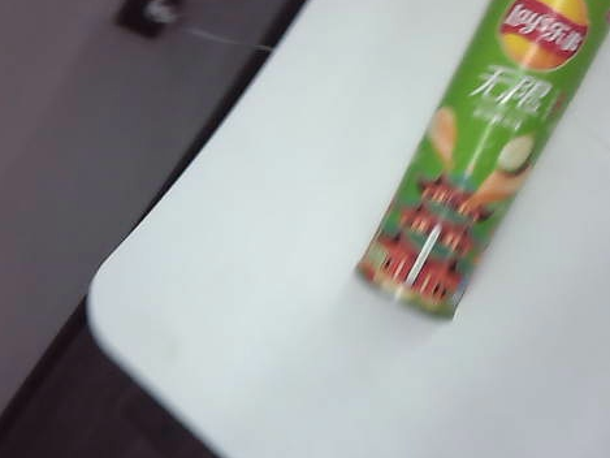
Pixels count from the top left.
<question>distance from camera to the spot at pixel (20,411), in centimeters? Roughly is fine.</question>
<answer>140 cm.</answer>
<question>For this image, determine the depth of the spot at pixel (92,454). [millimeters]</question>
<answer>1353 mm.</answer>
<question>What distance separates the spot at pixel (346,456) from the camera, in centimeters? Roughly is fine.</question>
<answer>42 cm.</answer>
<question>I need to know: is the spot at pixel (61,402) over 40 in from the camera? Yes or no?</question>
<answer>Yes.</answer>
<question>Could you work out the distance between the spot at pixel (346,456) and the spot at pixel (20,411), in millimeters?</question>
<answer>1222 mm.</answer>
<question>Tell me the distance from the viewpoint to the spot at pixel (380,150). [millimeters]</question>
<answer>404 mm.</answer>
